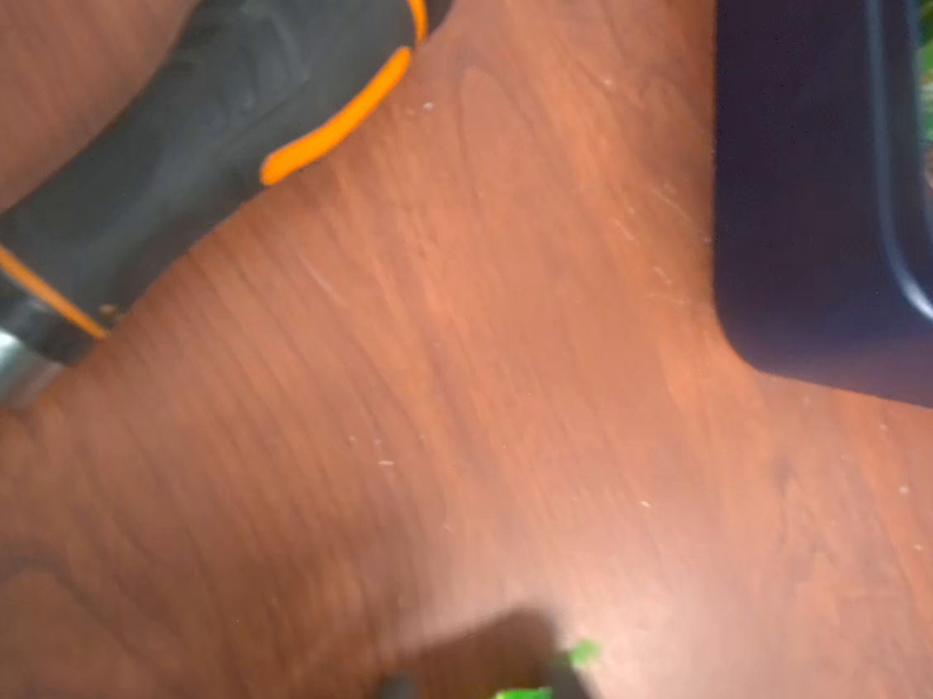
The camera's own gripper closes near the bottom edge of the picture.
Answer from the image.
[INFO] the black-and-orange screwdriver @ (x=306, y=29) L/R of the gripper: left
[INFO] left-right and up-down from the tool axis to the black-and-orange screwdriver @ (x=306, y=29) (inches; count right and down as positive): -1.3, -3.8
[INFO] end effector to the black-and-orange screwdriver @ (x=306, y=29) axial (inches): 2.3
